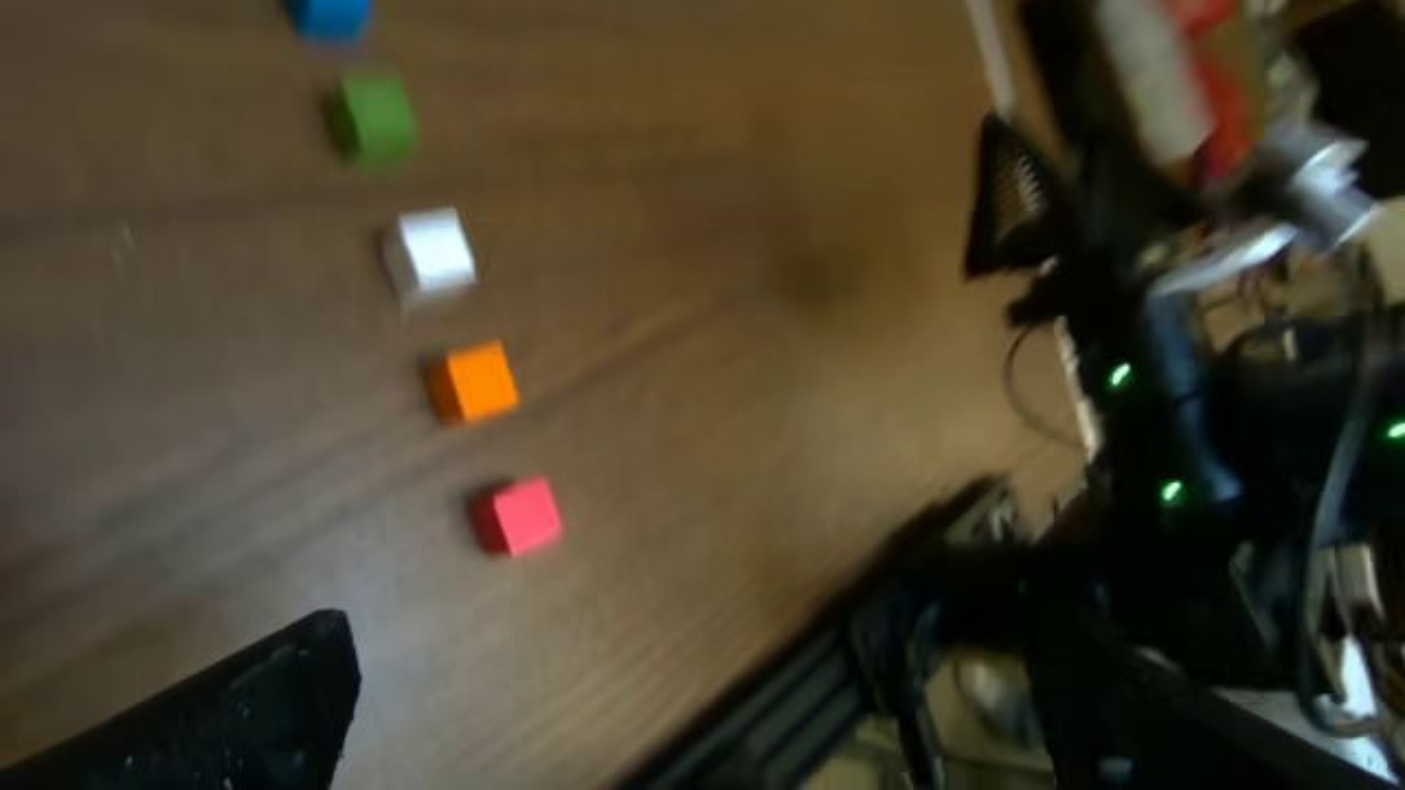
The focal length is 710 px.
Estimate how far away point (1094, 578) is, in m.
0.35
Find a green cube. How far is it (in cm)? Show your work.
Location: (374, 117)
Opposite edges: (330, 119), (413, 119)
Size in the image = 413 − 330 = 83 px
Physical size ≈ 3.7 cm
Depth = focal length × physical size / size in the image = 710 × 3.7 / 83 = 31.7 cm
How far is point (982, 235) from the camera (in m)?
0.36
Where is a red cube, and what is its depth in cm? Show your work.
Location: (514, 514)
Opposite edges: (477, 533), (554, 507)
Size in the image = √((554 − 477)² + (533 − 507)²) = 81 px
Physical size ≈ 3.6 cm
Depth = focal length × physical size / size in the image = 710 × 3.6 / 81 = 31.6 cm
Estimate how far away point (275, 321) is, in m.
0.28
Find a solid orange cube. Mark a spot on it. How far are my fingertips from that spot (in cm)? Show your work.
Where the fingertips would meet: pixel (688, 660), depth ≈ 9.6 cm
Solid orange cube: pixel (470, 380), depth ≈ 31.5 cm
Ahead = object depth − fingertip depth = 31.5 − 9.6 = 21.9 cm
Right of the fingertips ≈ -9.6 cm
Down from the fingertips ≈ -4.3 cm
Straight-line distance = √(ahead² + right² + down²) = √(21.9² + (-9.6)² + (-4.3)²) = 24.3 cm
